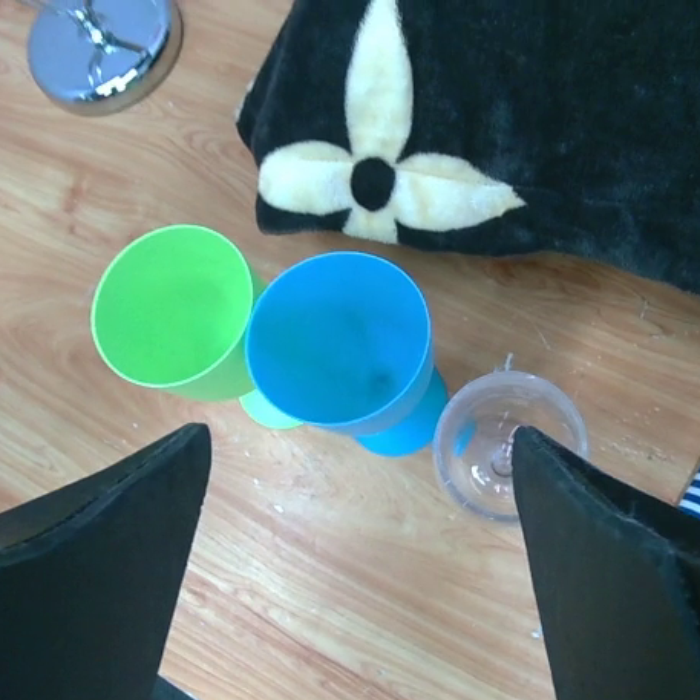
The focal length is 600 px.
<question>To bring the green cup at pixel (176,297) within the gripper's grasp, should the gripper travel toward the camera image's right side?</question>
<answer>No.</answer>
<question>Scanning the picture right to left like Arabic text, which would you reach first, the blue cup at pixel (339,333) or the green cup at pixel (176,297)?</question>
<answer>The blue cup.</answer>
